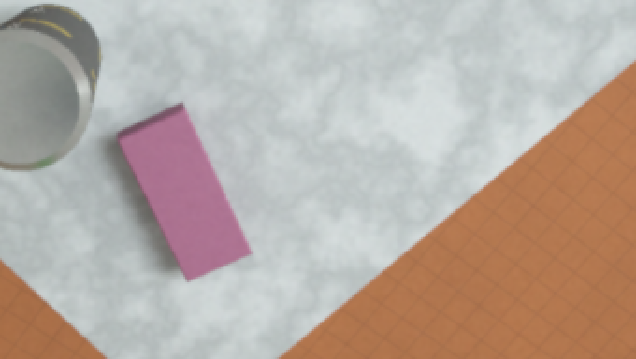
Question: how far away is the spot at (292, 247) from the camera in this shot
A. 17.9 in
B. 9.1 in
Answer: A

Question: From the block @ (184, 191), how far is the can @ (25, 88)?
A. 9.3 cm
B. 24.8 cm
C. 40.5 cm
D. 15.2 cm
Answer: D

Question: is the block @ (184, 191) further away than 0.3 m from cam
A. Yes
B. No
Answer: A

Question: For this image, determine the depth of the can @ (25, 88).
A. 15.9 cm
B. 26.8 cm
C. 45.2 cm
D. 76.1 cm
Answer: B

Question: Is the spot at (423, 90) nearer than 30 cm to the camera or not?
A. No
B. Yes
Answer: A

